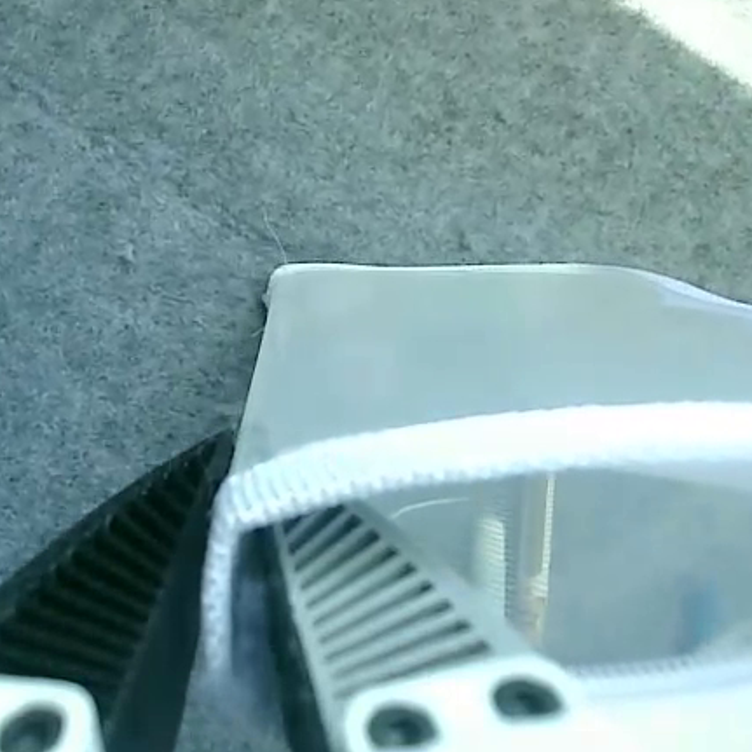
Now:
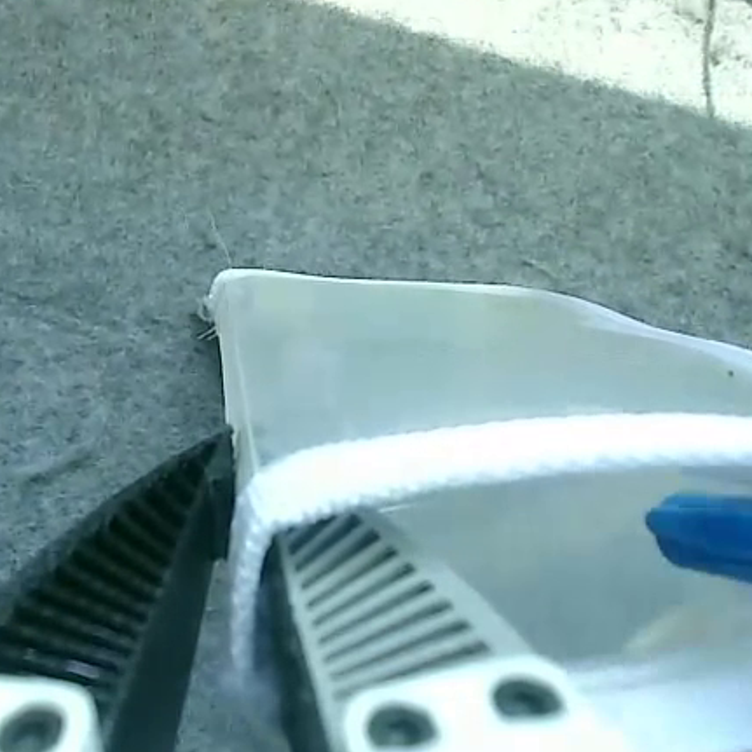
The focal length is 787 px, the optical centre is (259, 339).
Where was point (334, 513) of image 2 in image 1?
moved
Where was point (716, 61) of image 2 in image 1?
out of view
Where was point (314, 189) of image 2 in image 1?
[586, 224]
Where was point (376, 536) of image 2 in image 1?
on the gripper
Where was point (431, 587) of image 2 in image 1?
on the gripper
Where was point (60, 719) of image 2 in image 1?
on the gripper
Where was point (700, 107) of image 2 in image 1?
out of view
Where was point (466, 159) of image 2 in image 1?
[750, 245]
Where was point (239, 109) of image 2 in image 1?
[536, 118]
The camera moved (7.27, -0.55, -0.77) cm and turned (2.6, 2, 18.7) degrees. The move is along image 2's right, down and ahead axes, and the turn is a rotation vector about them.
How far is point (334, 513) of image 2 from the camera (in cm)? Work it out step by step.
Match in image 1: it moved, so can't triangulate
Depth: about 10.5 cm
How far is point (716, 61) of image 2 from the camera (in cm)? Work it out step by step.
Match in image 1: out of view, so can't triangulate
Depth: about 31.8 cm
